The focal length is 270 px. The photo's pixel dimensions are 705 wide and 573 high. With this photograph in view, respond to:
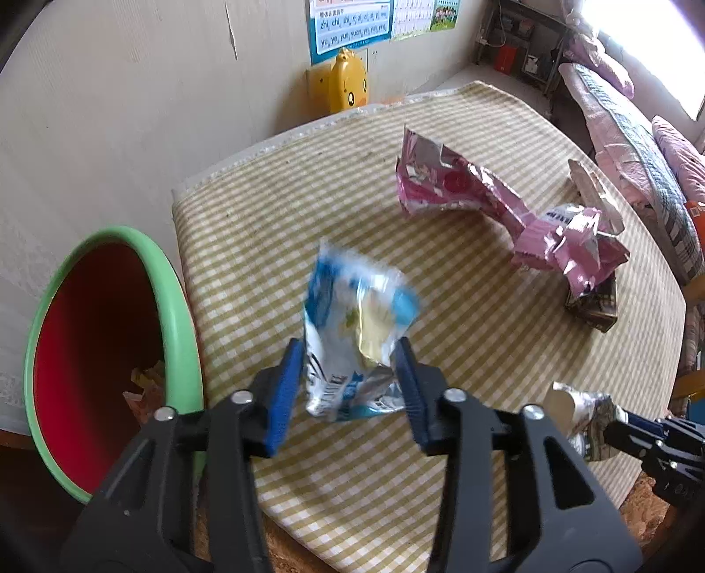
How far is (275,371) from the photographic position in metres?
0.09

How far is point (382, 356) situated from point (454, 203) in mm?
141

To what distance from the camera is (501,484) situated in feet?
0.39

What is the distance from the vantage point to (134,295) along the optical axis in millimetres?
228

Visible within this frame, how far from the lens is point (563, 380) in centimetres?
14.9

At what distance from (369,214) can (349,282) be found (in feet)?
0.35

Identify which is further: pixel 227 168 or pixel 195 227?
pixel 227 168

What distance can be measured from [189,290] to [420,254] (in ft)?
0.56

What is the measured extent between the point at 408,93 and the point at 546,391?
48.17 inches

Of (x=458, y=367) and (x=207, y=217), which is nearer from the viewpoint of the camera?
(x=458, y=367)

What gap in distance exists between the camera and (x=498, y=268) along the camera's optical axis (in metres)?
0.19

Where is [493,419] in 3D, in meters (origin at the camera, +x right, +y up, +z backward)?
(0.044, -0.044, -0.067)

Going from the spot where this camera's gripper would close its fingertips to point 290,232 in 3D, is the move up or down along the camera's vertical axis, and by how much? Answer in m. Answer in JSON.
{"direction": "up", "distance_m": 0.068}

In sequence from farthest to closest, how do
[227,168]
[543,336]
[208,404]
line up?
[227,168]
[543,336]
[208,404]

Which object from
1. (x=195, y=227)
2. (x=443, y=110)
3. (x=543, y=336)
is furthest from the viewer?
(x=443, y=110)

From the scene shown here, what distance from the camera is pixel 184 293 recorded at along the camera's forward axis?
0.16 m

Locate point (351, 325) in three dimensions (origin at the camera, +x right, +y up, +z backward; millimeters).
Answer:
(0, -21, -115)

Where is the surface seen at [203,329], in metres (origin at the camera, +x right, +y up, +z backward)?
(-0.098, -0.035, -0.159)

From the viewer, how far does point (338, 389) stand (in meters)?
0.11

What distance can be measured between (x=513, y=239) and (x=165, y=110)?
476mm

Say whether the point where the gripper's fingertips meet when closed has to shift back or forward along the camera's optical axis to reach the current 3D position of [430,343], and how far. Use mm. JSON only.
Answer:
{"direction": "forward", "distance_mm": 34}

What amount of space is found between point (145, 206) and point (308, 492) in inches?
18.40

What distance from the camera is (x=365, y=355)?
112mm

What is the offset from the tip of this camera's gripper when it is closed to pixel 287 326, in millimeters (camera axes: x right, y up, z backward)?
(-40, 3, -38)

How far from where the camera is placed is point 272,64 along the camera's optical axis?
400mm

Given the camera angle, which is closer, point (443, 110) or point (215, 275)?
point (215, 275)

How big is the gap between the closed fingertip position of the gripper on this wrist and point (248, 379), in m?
0.07
